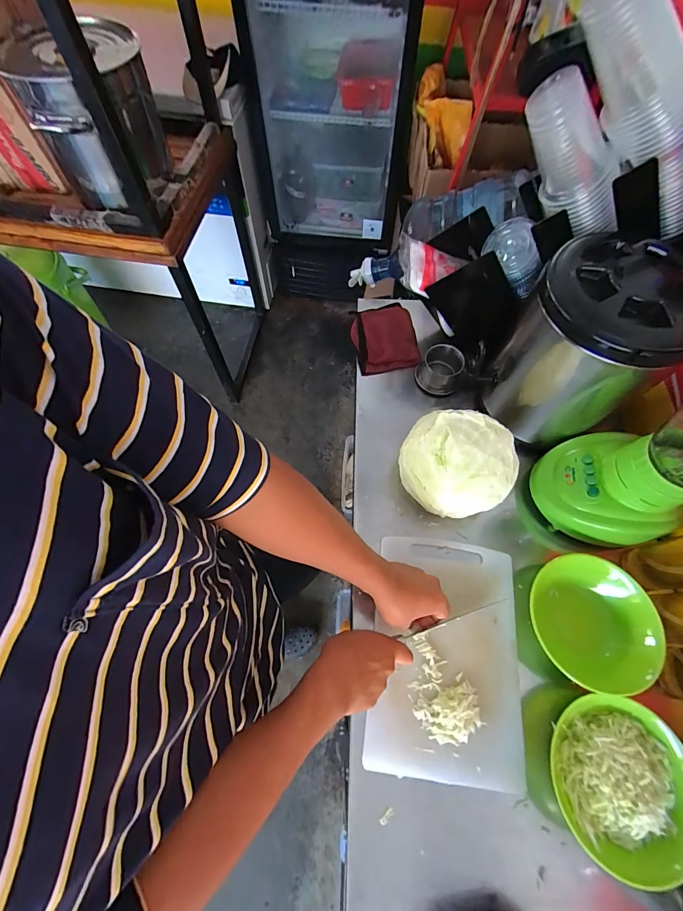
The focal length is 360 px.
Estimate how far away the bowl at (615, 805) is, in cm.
42.8
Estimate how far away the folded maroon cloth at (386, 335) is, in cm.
75.7
